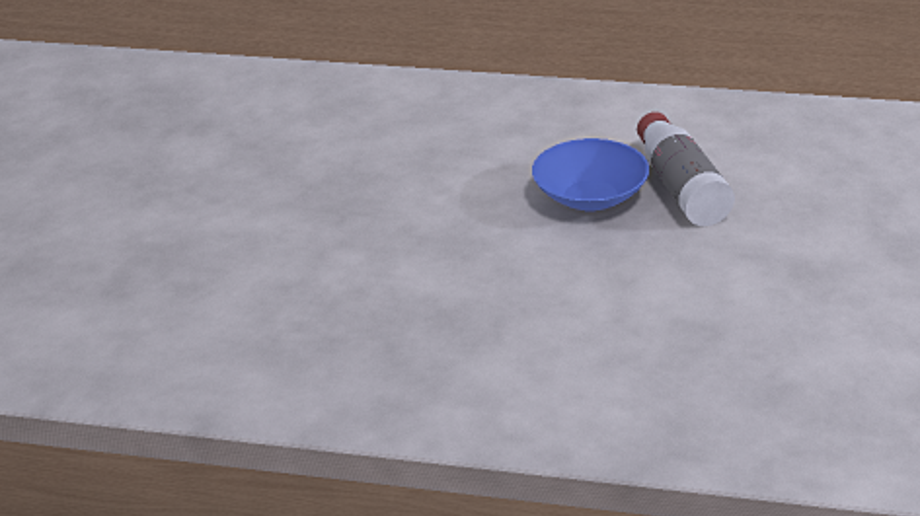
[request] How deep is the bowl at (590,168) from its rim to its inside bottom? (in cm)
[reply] 2.7
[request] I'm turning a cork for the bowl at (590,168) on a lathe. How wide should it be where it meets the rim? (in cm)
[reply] 9.5
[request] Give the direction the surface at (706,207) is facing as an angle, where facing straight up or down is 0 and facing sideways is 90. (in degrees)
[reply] 90
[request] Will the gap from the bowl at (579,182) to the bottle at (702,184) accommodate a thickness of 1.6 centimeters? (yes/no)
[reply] No
